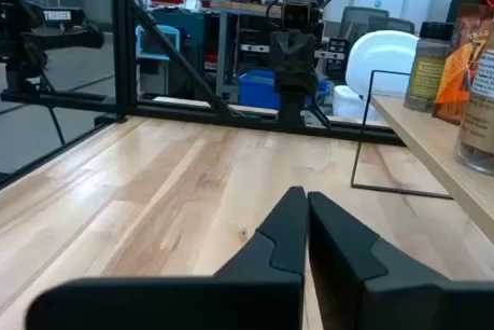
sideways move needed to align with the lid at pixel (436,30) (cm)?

18 right

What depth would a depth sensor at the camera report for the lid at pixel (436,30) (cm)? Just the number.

41

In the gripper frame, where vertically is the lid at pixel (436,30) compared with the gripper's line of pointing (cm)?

4 up

